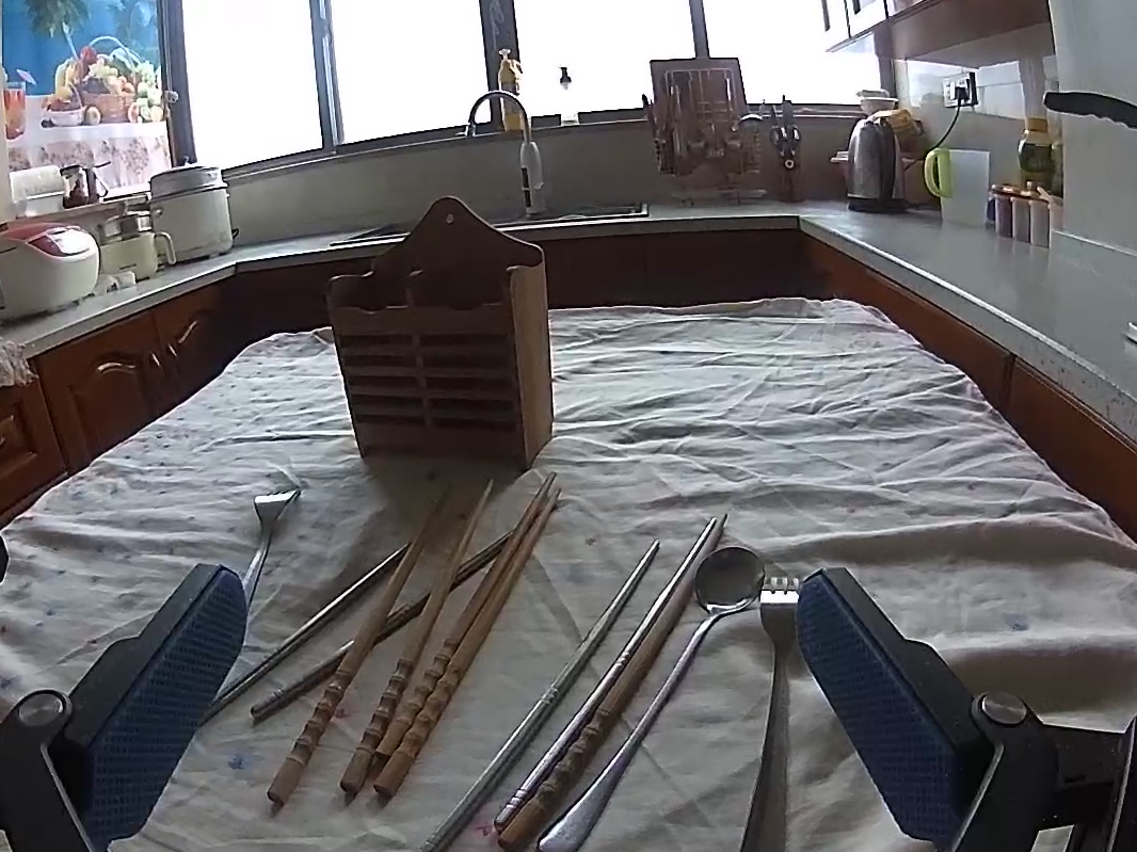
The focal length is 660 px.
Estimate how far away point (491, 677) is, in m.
0.251
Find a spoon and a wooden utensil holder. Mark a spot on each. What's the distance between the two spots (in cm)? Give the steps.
Spoon: at (676, 671), depth ≈ 23.7 cm
Wooden utensil holder: at (445, 350), depth ≈ 42.4 cm
Offset in the image plane ≈ 17.4 cm
Depth offset = 42.4 - 23.7 = 18.7 cm
Straight-line distance = √(offset in the image plane² + depth offset²) = √(17.4² + 18.7²) = 25.5 cm
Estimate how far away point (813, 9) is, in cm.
165.3
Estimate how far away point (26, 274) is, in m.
1.109
